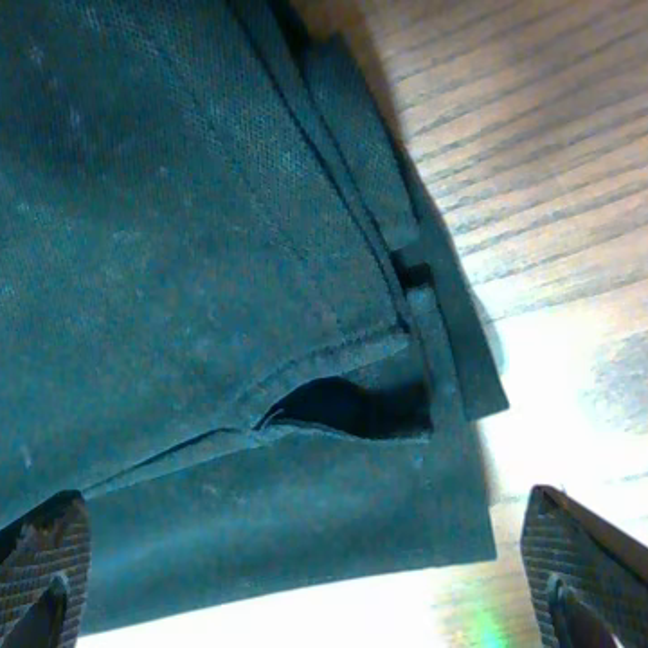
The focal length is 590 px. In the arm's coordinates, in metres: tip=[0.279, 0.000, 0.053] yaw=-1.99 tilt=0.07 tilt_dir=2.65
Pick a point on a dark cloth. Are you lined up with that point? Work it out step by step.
Dark cloth: at (98, 287)
Where the gripper would land: (304, 356)
Error right in the image ≈ -0.048 m
Error up in the image ≈ 0.018 m
Image right, in the arm's axes = (cos(yaw), sin(yaw)) = (cos(-1.99), sin(-1.99)) = (-0.407, -0.913)
Image up, in the arm's axes = (-sin(yaw), cos(yaw)) = (0.913, -0.407)
Move = error right × image right + error up × image up = -0.048 × (-0.407, -0.913) + 0.018 × (0.913, -0.407) = (0.036, 0.036) m
Target = tip + move = (0.279, 0.000) + (0.036, 0.036) = (0.315, 0.036) m
Distance to move = √(0.036² + 0.036²) = 0.051 m
Lined up (within 0.02 m)? 0.051 ≥ 0.02, so no
